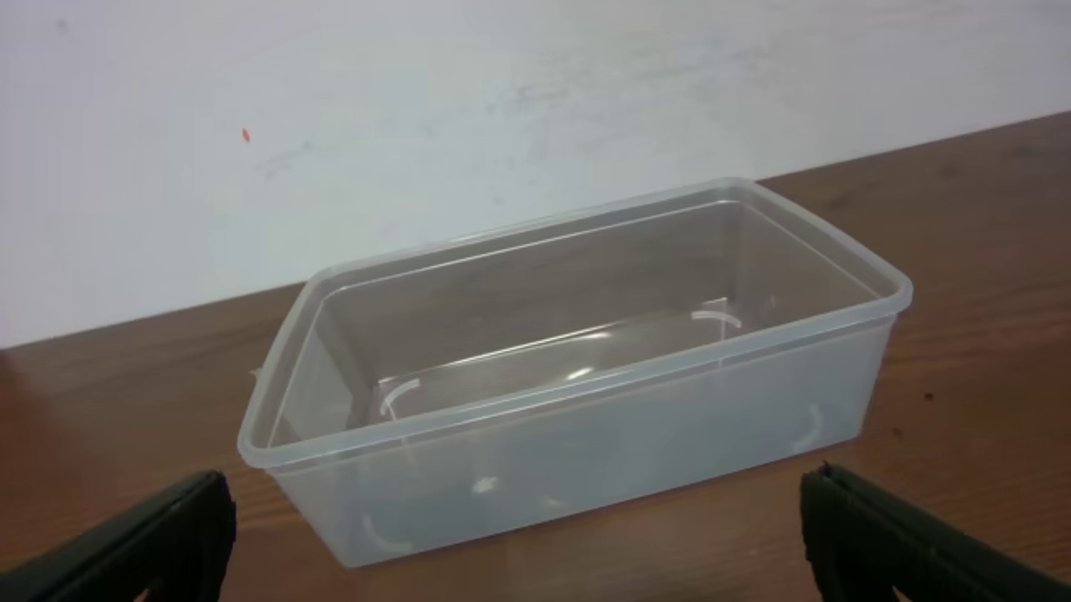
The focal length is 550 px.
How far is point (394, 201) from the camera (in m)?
0.59
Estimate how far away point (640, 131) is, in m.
0.59
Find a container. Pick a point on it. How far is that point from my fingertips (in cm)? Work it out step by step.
Where the fingertips would meet: pixel (534, 494), depth: about 9.5 cm
Container: pixel (529, 373), depth: about 40.3 cm
Forward = object depth - fingertip depth = 40.3 - 9.5 = 30.8 cm
Right of the fingertips: about -0.6 cm
Down from the fingertips: about 1.9 cm
Straight-line distance = sqrt(forward^2 + right^2 + down^2) = sqrt(30.8^2 + (-0.6)^2 + 1.9^2) = 30.9 cm
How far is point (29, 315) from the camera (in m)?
0.59
